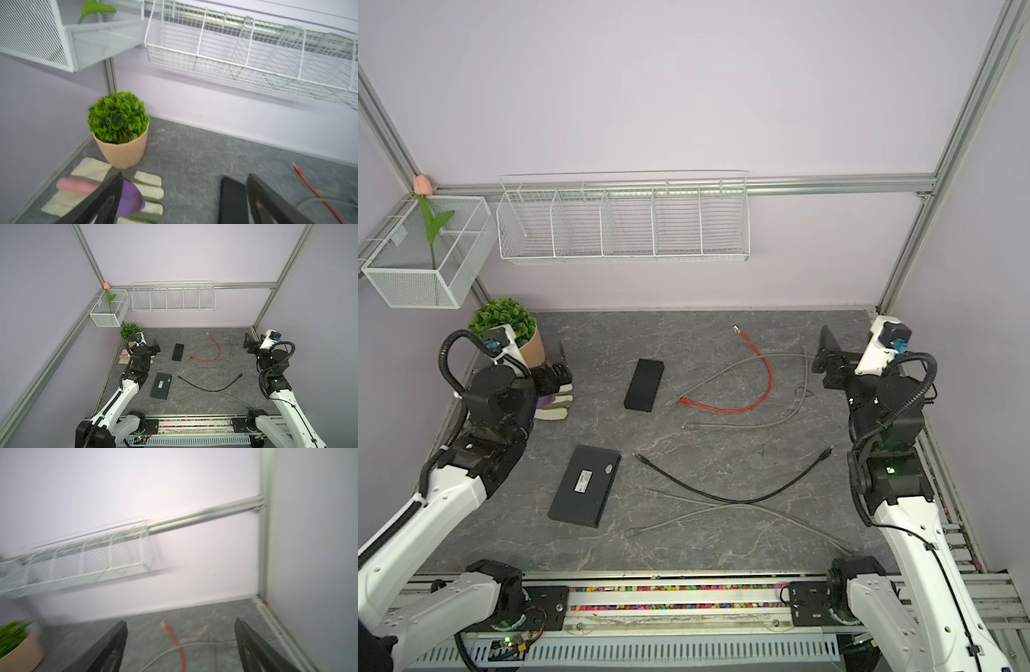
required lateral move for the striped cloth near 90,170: Left
